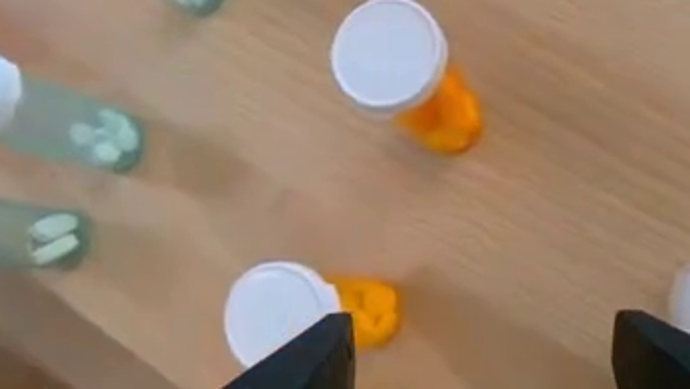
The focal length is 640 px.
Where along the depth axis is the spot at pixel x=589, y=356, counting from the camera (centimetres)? 17.6 centimetres
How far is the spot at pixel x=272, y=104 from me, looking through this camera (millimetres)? 233 millimetres
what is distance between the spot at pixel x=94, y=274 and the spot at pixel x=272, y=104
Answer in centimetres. 9.1 centimetres
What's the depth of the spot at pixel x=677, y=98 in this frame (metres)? 0.177 metres
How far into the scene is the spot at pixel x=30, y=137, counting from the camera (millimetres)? 208 millimetres
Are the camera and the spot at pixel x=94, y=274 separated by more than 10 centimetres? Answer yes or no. yes
